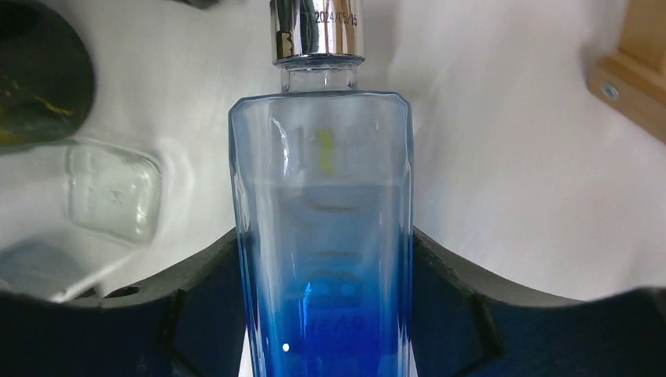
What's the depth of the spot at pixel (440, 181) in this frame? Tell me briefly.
166 millimetres, roughly.
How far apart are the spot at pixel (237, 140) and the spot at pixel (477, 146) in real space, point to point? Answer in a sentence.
They're about 112 millimetres apart.
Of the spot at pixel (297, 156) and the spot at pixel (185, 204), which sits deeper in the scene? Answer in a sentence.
The more distant is the spot at pixel (185, 204).
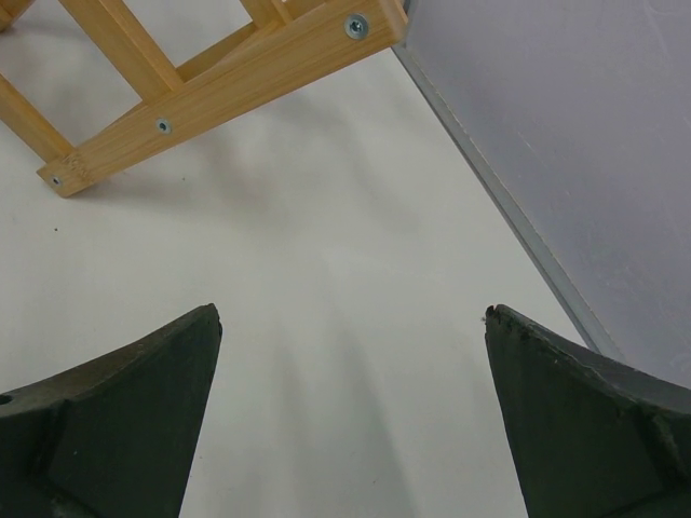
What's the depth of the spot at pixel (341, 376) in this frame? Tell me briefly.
244 millimetres, roughly.
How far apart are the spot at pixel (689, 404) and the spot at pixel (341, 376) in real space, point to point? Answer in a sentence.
They're about 187 millimetres apart.
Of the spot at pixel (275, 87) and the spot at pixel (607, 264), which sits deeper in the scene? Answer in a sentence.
The more distant is the spot at pixel (607, 264).
